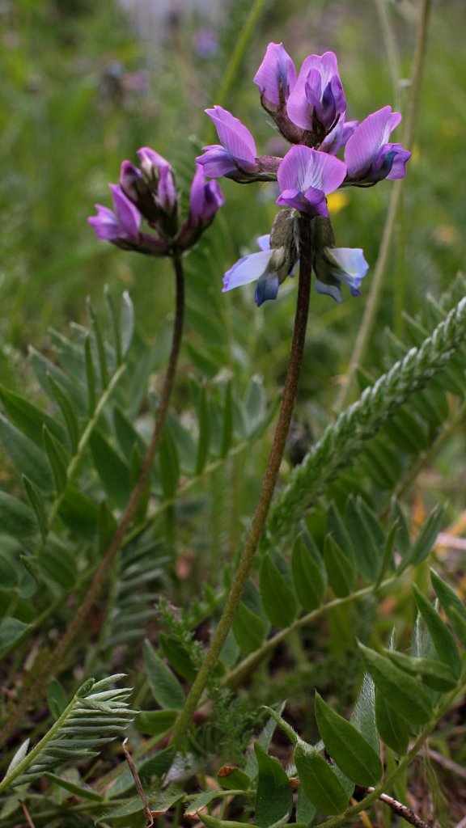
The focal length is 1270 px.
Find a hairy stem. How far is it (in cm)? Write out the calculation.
Location: (267, 485)
Edges: (175, 746), (308, 220)
Size in the image = √((308 - 175)² + (746 - 220)²) = 543 px
Physical size ≈ 8.9 cm
Distance = focal length × physical size / size in the image = 1270 × 8.9 / 543 = 20.8 cm
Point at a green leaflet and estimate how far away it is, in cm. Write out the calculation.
Location: (347, 746)
Edges: (316, 693), (375, 784)
Size in the image = √((375 - 316)² + (784 - 693)²) = 108 px
Physical size ≈ 1.7 cm
Distance = focal length × physical size / size in the image = 1270 × 1.7 / 108 = 20.0 cm
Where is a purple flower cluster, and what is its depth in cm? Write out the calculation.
Location: (303, 165)
Edges: (273, 297), (308, 56)
Size in the image = √((308 - 273)² + (297 - 56)²) = 244 px
Physical size ≈ 3.9 cm
Distance = focal length × physical size / size in the image = 1270 × 3.9 / 244 = 20.3 cm
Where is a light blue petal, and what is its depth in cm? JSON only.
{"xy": [246, 270], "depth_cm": 20.2}
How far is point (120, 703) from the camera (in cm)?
19.6
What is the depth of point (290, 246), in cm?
20.3
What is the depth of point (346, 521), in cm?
25.2
